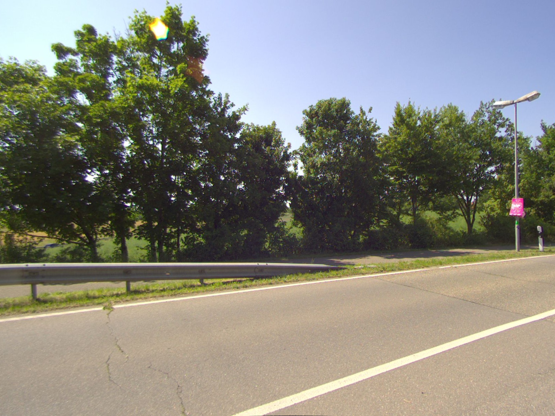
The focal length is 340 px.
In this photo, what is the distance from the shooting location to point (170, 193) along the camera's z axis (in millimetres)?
13886

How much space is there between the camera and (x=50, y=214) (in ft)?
37.3

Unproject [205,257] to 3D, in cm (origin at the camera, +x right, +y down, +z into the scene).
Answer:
(-268, 179, 1284)

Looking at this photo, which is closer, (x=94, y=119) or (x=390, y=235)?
(x=94, y=119)

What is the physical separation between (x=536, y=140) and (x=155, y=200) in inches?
1264

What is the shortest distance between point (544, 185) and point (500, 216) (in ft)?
23.6

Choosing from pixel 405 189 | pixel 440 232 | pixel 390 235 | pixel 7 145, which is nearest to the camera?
pixel 7 145

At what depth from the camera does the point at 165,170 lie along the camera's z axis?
40.5ft

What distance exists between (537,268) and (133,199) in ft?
46.6

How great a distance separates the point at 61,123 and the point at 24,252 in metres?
5.22

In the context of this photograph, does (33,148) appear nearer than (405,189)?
Yes

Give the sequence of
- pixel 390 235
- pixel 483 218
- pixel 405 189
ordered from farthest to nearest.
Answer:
pixel 483 218 → pixel 405 189 → pixel 390 235

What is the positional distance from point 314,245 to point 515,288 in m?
9.54

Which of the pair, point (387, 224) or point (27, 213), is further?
point (387, 224)

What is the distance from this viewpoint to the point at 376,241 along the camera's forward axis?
54.5ft

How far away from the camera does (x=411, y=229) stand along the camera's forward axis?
18.3 m

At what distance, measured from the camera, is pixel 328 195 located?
1605 centimetres

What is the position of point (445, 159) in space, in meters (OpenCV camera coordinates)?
(9.76, -2.68, 19.36)

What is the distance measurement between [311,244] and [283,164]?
12.2 ft

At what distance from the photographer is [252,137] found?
15.1 m

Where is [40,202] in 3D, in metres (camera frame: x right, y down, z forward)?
(-7.38, -0.17, 10.98)

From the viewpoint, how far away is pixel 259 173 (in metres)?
14.2

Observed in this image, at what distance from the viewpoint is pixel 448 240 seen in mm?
19100
